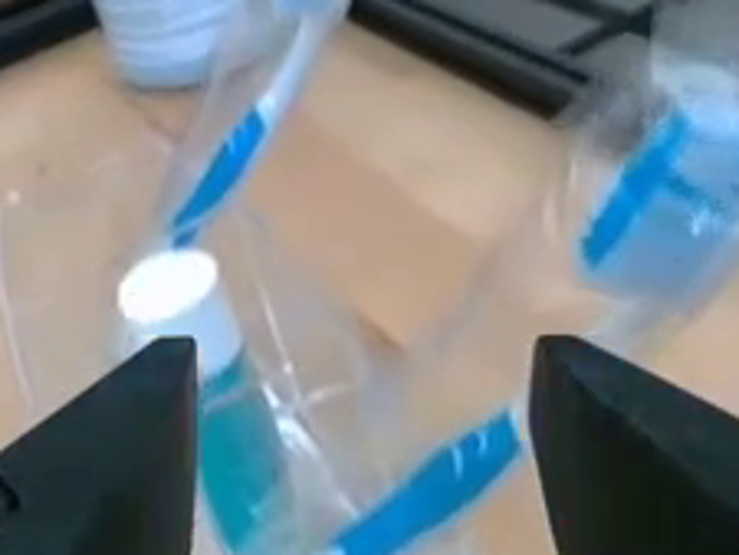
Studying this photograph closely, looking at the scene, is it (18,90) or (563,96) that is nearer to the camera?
(563,96)

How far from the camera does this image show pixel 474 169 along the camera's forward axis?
1.336ft

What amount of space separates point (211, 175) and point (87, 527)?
204 mm

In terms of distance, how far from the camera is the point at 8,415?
1.142 ft

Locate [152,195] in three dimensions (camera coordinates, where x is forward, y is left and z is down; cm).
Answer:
(44.5, 9.3, -3.5)

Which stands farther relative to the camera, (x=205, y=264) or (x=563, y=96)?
(x=563, y=96)

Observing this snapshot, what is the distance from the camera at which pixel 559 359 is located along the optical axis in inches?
4.02

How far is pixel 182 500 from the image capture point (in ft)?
0.307

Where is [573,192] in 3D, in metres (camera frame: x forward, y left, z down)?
(0.378, -0.070, -0.030)

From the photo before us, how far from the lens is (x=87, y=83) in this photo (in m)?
0.553

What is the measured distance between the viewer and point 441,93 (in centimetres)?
45.9

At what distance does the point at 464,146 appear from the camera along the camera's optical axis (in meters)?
0.421

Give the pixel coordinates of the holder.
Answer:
[228,418]

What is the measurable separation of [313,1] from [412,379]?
0.426 feet

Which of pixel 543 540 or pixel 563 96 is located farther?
pixel 563 96

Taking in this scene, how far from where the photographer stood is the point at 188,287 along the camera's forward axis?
0.709ft

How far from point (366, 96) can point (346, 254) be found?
11.7cm

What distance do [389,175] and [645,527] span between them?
33.6 cm
